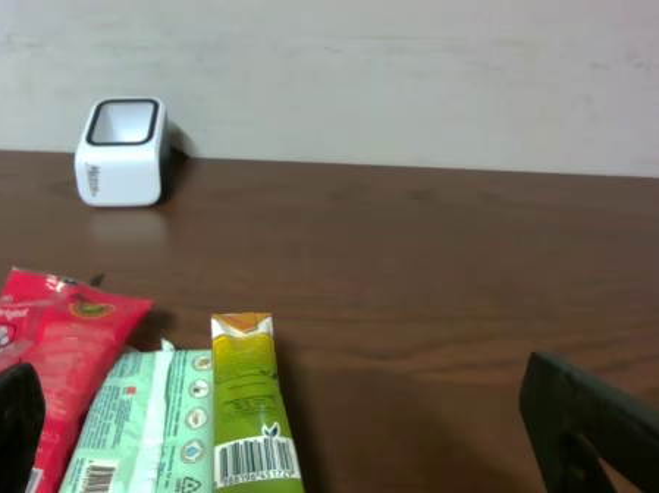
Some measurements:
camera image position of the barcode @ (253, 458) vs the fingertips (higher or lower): lower
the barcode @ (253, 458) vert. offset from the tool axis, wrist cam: 0.100 meters down
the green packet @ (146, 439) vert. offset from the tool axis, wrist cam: 0.134 meters down
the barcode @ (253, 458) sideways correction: 0.009 meters left
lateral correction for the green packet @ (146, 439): left
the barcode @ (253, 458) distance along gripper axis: 0.069 meters
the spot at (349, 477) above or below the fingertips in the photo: below
